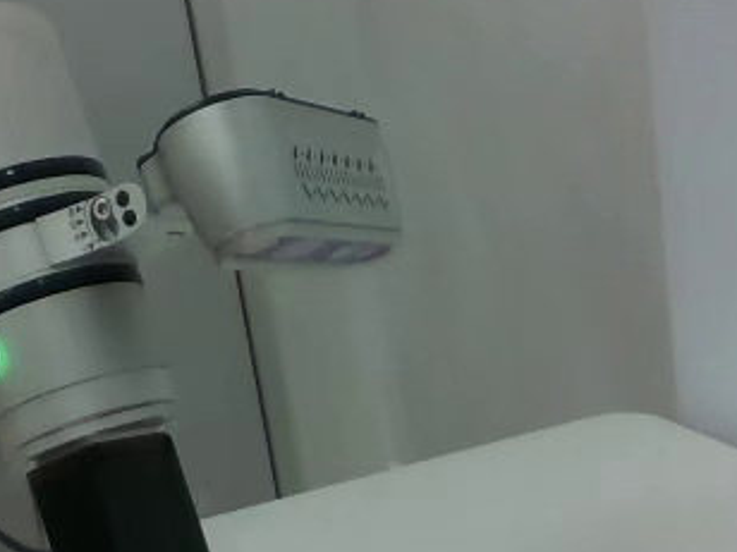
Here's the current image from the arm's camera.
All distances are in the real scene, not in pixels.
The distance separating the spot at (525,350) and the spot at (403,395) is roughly 1 ft.
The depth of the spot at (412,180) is 5 ft.
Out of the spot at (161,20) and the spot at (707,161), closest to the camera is the spot at (707,161).
